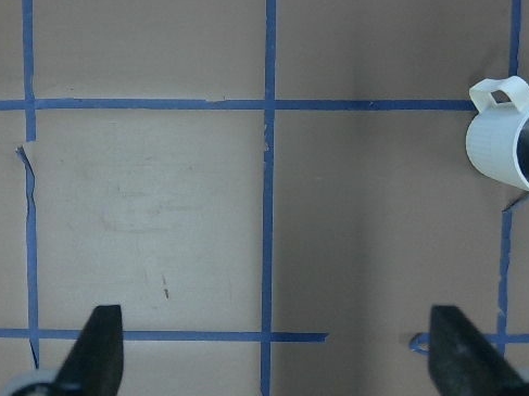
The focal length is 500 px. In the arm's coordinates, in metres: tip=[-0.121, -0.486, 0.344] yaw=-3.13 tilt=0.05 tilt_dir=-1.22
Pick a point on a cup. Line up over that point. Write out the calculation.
Cup: pixel (508, 129)
Where the gripper would land: (251, 174)
Error right in the picture: about 0.216 m
Error up in the picture: about 0.048 m
Picture right, in the arm's axes = (cos(yaw), sin(yaw)) = (cos(-3.13), sin(-3.13)) = (-1.000, -0.012)
Picture up, in the arm's axes = (-sin(yaw), cos(yaw)) = (0.012, -1.000)
Move = error right * picture right + error up * picture up = 0.216 * (-1.000, -0.012) + 0.048 * (0.012, -1.000) = (-0.215, -0.051) m
Goal = tip + move = (-0.121, -0.486) + (-0.215, -0.051) = (-0.336, -0.537) m
Length of the move = sqrt((-0.215)^2 + (-0.051)^2) = 0.221 m
Lined up before the move (within 0.02 m)? 0.221 >= 0.02, so no
